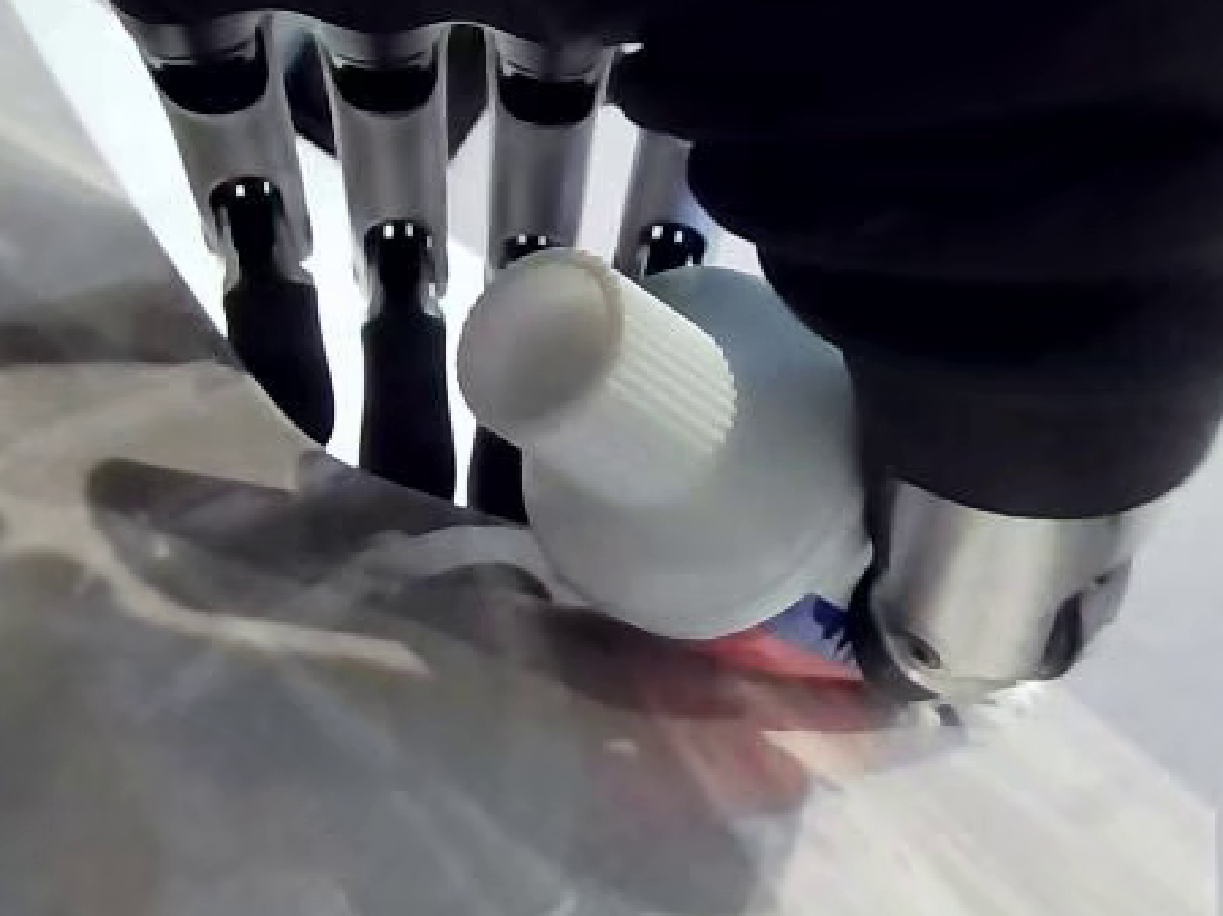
What width must the gripper clear to close on the white ribbed cap? (in cm) Leave out the unit.
Answer: 2.4
Estimate how far from the lens the white ribbed cap is. (in cm) Leave out the unit.
Answer: 9.0
How long is the white ribbed cap, as best you can tell? (in cm) Leave out the unit.
Answer: 3.4
